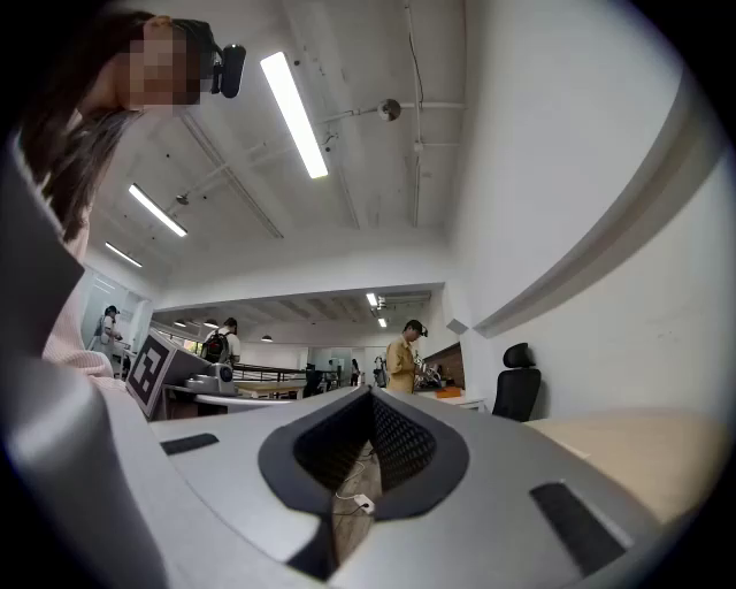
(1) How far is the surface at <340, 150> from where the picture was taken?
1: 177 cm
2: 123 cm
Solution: 1: 177 cm
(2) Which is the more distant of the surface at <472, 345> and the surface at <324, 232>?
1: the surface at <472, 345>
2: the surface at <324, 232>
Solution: 2: the surface at <324, 232>
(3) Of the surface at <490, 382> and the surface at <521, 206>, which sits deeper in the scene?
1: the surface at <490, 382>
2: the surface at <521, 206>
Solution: 1: the surface at <490, 382>
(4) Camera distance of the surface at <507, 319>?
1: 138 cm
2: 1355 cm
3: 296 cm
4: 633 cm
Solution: 1: 138 cm
